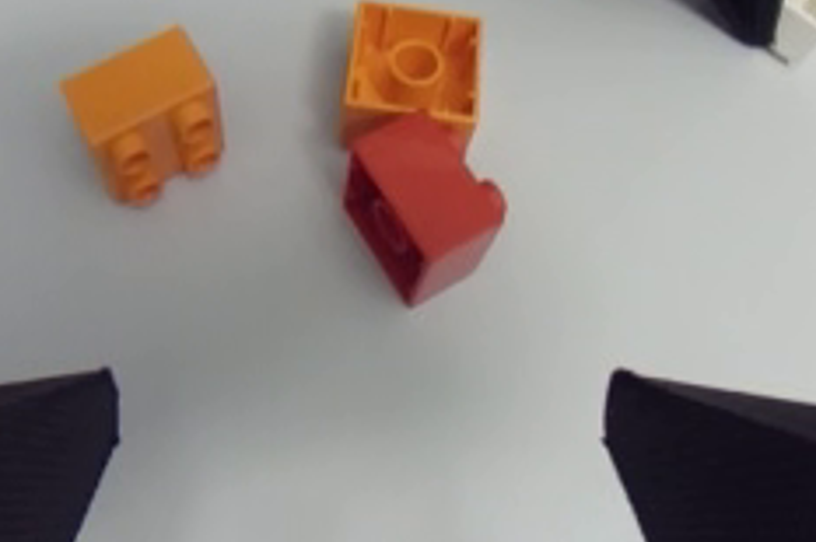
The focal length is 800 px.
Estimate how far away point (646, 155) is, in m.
0.212
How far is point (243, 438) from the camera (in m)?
0.170
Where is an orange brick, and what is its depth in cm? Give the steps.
Pixel: (141, 99)
Edges: (88, 149), (215, 89)
Apparent span = sqrt((215 - 88)**2 + (149 - 89)**2) = 140 px
Actual span ~ 3.1 cm
Depth = focal length * actual span / apparent span = 800 * 3.1 / 140 = 17.7 cm
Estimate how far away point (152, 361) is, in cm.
17.5
